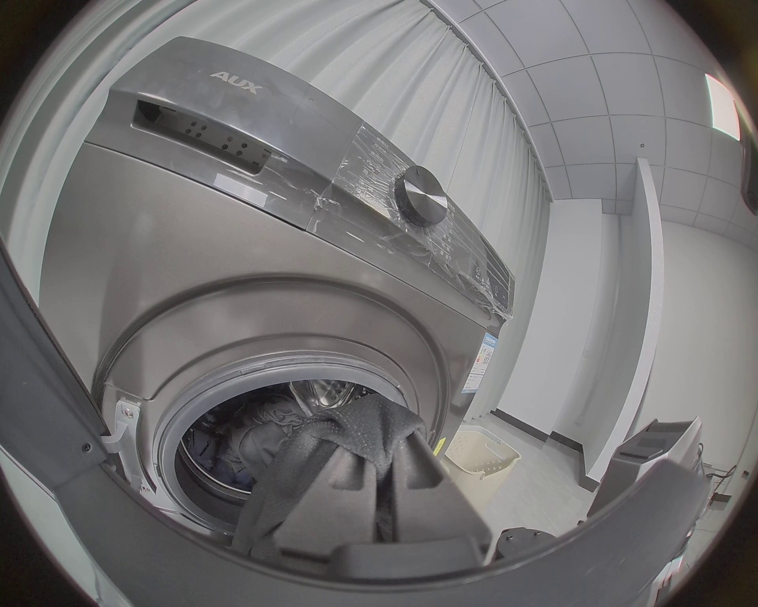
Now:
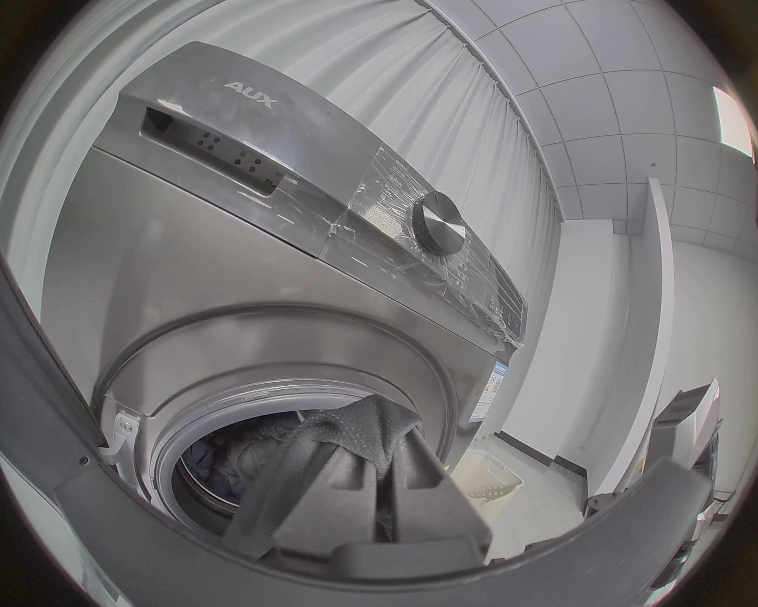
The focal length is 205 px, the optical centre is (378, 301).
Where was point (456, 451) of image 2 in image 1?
[452, 425]
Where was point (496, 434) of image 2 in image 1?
[492, 412]
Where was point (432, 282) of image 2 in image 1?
[417, 252]
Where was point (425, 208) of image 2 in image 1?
[406, 181]
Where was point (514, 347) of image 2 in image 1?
[503, 319]
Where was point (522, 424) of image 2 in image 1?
[517, 402]
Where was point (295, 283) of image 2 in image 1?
[285, 255]
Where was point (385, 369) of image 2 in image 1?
[376, 339]
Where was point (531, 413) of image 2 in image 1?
[526, 390]
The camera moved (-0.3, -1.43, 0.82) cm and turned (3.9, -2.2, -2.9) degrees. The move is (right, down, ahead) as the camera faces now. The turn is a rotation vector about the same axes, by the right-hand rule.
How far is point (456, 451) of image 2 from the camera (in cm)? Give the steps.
In image 1: (452, 425)
Lens distortion: too large to triangulate
Depth by eye ≈ 29.8 cm
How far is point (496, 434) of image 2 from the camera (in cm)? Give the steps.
In image 1: (492, 412)
Lens distortion: too large to triangulate
Depth by eye ≈ 184.6 cm
